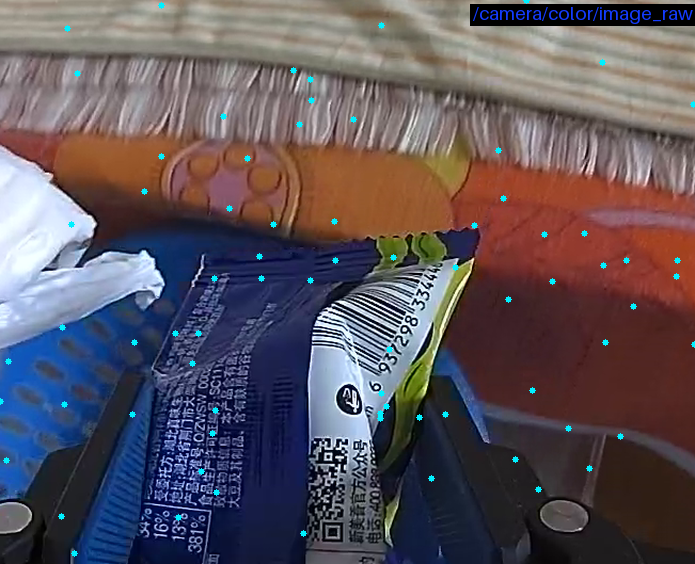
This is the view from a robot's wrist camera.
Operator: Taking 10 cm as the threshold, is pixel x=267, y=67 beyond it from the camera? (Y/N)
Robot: Y
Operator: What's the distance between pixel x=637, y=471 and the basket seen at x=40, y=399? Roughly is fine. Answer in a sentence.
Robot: Pixel x=637, y=471 and the basket seen at x=40, y=399 are 40 cm apart.
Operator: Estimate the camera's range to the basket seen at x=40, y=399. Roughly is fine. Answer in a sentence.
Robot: The distance from the camera to the basket seen at x=40, y=399 is 31 cm.
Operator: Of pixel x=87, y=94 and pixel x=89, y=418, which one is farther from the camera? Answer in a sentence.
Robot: Out of pixel x=89, y=418 and pixel x=87, y=94, the one further from the camera is pixel x=89, y=418.
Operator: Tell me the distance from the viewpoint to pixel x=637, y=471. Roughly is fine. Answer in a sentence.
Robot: The z-distance from the camera to pixel x=637, y=471 is 43 cm.
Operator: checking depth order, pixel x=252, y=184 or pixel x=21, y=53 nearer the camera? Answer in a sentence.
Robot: Of pixel x=252, y=184 and pixel x=21, y=53, nearest the camera position is pixel x=252, y=184.
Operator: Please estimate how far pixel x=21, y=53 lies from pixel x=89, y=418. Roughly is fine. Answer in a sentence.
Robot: Pixel x=21, y=53 and pixel x=89, y=418 sit about 20 cm from each other.
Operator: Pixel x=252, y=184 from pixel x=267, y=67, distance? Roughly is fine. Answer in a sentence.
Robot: The actual distance between pixel x=252, y=184 and pixel x=267, y=67 is close to 5 cm.
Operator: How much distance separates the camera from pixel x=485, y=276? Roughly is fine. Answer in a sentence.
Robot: The scene depth at pixel x=485, y=276 is 21 cm.
